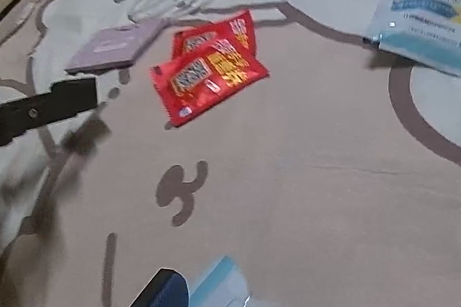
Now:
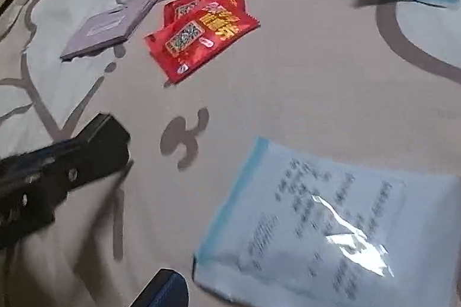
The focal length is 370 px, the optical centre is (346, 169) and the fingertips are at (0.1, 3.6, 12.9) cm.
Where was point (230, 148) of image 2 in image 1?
[222, 216]
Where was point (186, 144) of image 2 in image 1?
[182, 198]
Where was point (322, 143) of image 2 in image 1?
[319, 221]
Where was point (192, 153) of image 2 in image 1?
[188, 209]
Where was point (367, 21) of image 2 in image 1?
[379, 87]
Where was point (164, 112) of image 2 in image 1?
[163, 157]
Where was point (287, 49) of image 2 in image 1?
[294, 108]
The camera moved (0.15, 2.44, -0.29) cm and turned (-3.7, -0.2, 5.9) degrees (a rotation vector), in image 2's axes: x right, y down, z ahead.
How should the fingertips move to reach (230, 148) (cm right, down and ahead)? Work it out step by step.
In image 1: (222, 216)
Lens distortion: small
Corrected for the turn = (222, 216) rotated by (3.7, 0.2, -5.9) degrees = (229, 204)
Disparity in y = 204 - 148 = 56 px
Pixels from centre = 204 - 169 = 35 px
Depth = (focal length * move down - pixels from centre * move ahead) / disparity = (370 * 2.44 - 35 * (-0.29)) / 56 = (902.8 - (-10.15)) / 56 = 912.95 / 56 = 16.3 cm
Right of the camera ~ -5.3 cm
Down from the camera ~ -1.0 cm
Offset = (right, down, depth) - fingertips = (-5.3, -1.0, 16.3) - (0.1, 3.6, 12.9) = (-5.4, -4.6, 3.4) cm
Between the fingers? no
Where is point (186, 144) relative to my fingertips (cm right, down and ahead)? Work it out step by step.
In image 1: (182, 198)
Lens distortion: too large to triangulate
Estimated depth ~ 17.5 cm
Right of the camera ~ -8.1 cm
Down from the camera ~ -1.3 cm
Offset = (right, down, depth) - fingertips = (-8.1, -1.3, 17.5) - (0.1, 3.6, 12.9) = (-8.2, -4.9, 4.6) cm
Between the fingers? no
